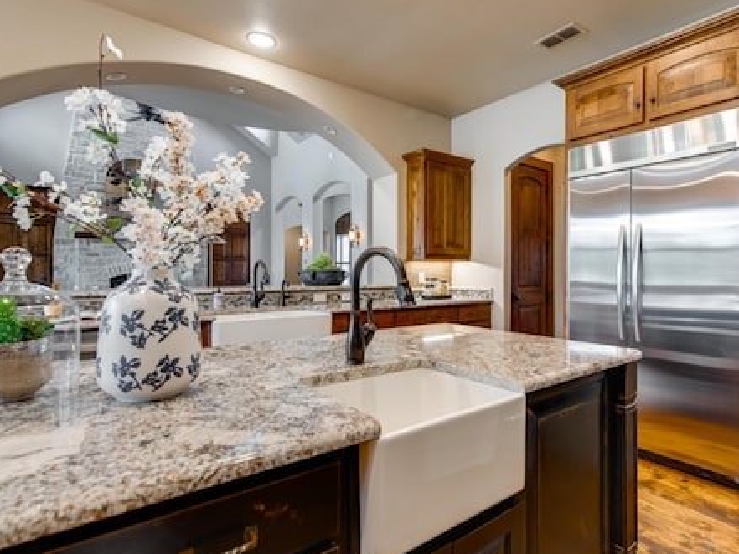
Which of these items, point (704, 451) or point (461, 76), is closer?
point (704, 451)

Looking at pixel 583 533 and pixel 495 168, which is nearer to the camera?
pixel 583 533

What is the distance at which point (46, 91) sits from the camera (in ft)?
10.3

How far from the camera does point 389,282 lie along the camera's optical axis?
4.84 metres

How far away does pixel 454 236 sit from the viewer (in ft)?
14.7

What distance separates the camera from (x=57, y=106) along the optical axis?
7.11 metres

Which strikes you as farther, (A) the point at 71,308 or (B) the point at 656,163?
(B) the point at 656,163

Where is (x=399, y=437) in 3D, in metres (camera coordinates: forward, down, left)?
(0.90, 0.32, -0.07)

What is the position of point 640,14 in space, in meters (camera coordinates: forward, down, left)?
(2.67, -1.72, -1.77)

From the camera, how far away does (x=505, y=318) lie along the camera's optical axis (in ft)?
14.4

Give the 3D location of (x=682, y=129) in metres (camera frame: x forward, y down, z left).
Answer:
(2.40, -0.87, -1.85)

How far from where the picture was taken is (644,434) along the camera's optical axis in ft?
8.64

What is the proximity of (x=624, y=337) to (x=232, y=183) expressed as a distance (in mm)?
2608

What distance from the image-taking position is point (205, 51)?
331 cm

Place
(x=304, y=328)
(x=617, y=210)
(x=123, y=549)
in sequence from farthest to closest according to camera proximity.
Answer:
(x=304, y=328) > (x=617, y=210) > (x=123, y=549)

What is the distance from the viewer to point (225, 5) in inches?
114

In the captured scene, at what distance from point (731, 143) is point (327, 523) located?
8.92 ft

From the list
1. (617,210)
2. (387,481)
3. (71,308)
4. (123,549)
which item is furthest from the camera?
(617,210)

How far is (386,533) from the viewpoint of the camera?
0.90 meters

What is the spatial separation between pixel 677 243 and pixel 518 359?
1.67 m

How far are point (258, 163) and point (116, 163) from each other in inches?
368

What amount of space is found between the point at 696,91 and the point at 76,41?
3.73 m

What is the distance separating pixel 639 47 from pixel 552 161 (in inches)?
106
